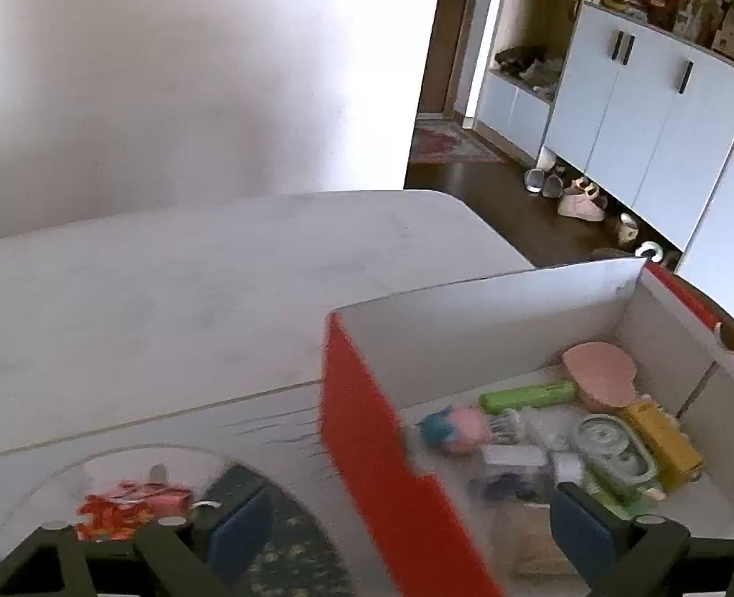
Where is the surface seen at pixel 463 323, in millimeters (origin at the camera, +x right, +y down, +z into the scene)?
(67, 17, 359)

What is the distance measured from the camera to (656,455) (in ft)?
1.102

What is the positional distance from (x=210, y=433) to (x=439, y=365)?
172mm

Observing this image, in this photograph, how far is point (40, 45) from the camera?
79.8 centimetres

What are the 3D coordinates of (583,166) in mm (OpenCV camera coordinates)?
(929, -603, 2103)

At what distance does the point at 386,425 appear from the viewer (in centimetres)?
24.7

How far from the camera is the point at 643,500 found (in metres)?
0.313

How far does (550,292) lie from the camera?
376 millimetres

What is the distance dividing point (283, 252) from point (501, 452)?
29.6cm

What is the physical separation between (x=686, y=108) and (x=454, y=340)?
177.2cm

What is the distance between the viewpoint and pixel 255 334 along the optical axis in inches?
16.62

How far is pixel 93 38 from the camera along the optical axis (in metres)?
0.853

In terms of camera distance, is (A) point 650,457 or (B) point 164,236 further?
(B) point 164,236

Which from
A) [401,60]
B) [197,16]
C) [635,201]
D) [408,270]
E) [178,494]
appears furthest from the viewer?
[635,201]

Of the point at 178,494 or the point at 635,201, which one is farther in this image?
the point at 635,201

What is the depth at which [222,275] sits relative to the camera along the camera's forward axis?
0.480 metres

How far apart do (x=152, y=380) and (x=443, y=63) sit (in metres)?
2.908

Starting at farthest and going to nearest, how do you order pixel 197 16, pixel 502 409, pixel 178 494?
1. pixel 197 16
2. pixel 502 409
3. pixel 178 494

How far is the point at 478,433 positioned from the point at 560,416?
0.276 feet

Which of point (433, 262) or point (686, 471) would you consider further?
point (433, 262)

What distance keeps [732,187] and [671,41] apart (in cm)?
60.1

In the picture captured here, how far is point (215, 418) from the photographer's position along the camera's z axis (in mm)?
352

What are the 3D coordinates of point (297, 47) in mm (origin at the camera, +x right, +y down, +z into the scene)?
(-171, -576, 1088)
